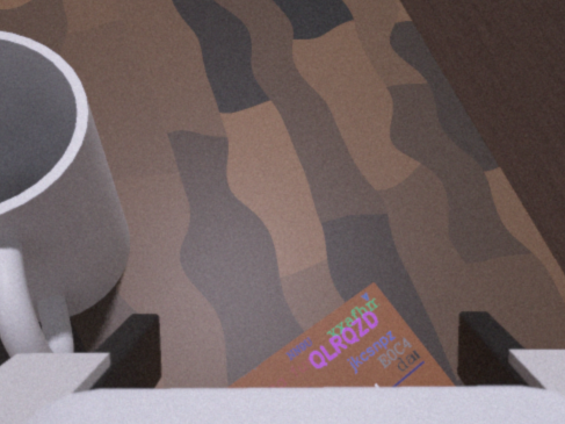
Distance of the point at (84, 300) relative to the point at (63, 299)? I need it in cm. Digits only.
1.6
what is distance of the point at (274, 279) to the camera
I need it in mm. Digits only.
250
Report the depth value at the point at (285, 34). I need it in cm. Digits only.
31.7
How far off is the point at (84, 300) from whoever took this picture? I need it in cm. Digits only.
22.5
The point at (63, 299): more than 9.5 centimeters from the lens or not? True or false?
True
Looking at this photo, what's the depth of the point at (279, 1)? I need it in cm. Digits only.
32.7
